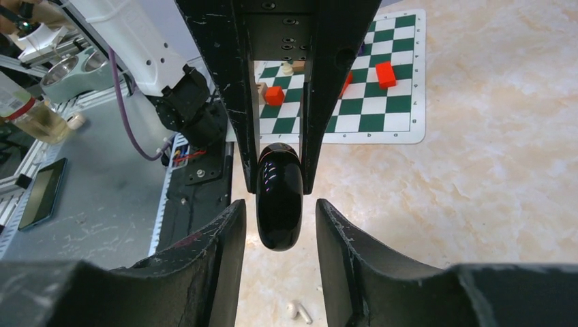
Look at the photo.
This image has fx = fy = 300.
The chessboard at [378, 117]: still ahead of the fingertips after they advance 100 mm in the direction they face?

Yes.

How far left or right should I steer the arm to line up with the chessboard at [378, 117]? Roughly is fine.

Estimate: 6 in to the right.

